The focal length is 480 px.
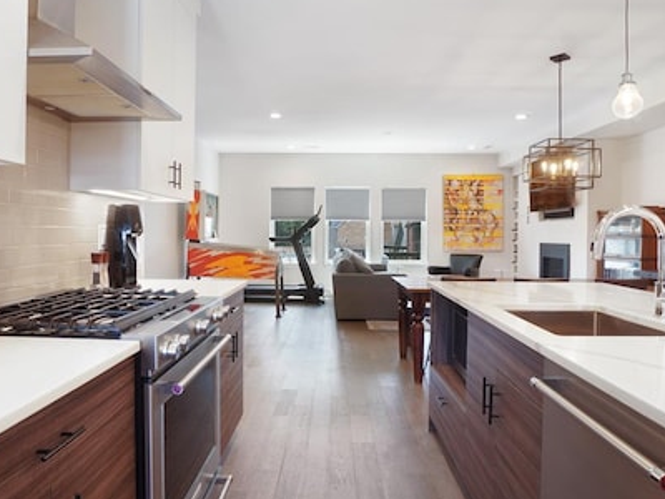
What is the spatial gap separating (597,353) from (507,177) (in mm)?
8380

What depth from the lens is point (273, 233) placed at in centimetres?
901

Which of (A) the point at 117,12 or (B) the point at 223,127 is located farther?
(B) the point at 223,127

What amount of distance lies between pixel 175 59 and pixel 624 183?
6028 mm

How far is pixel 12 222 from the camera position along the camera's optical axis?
175 centimetres

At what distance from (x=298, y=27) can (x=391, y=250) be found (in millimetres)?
5921

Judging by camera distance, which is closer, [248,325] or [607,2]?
[607,2]

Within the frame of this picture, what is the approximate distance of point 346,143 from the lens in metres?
8.00

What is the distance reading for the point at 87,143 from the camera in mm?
2120

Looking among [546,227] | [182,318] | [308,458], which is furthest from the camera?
[546,227]

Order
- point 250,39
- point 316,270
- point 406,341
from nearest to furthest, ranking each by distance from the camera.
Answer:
point 250,39 → point 406,341 → point 316,270

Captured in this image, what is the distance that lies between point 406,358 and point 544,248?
4.18m

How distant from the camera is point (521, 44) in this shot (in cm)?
380

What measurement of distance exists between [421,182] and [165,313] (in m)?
7.74

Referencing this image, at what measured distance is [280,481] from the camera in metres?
2.25

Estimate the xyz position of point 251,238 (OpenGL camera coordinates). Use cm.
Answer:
(-152, 20, -895)

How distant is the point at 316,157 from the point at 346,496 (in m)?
7.38

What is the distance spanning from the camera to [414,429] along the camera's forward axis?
2.89 metres

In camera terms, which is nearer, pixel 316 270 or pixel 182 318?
pixel 182 318

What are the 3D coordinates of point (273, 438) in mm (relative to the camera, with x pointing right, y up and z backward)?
(-339, -1073, -2717)

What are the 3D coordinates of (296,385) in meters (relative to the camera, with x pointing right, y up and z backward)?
(-0.28, -1.04, -3.67)

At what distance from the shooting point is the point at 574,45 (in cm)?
382

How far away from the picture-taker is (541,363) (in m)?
1.33
